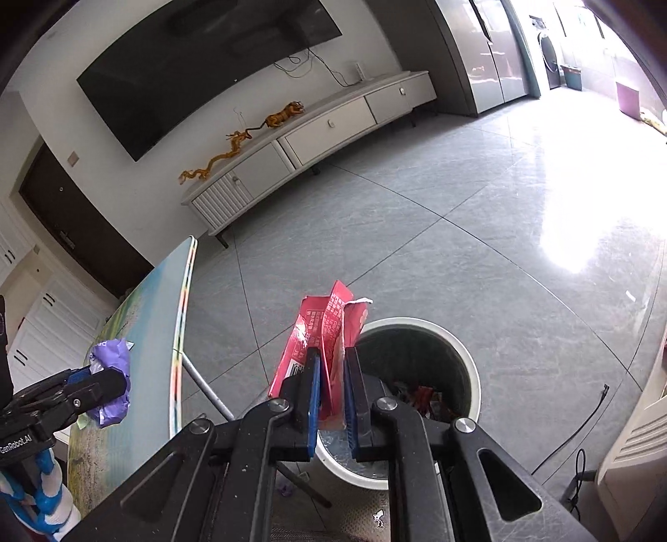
The spot at pixel (x=135, y=397) lies at roughly 0.24 m from the camera.
Straight-line distance, the spot at pixel (x=120, y=293) to the spot at pixel (x=285, y=171): 2.30 m.
The photo places the spot at pixel (x=494, y=127) at a depth of 1.08 m.
In camera coordinates, the spot at pixel (x=199, y=297) has a depth of 1.27 m.
When the spot at pixel (x=293, y=228) and the spot at pixel (x=336, y=493) are compared by distance to the camera, the closer is the spot at pixel (x=336, y=493).
The segment joining the spot at pixel (x=135, y=397) and the spot at pixel (x=293, y=228) has a length of 1.08 m.
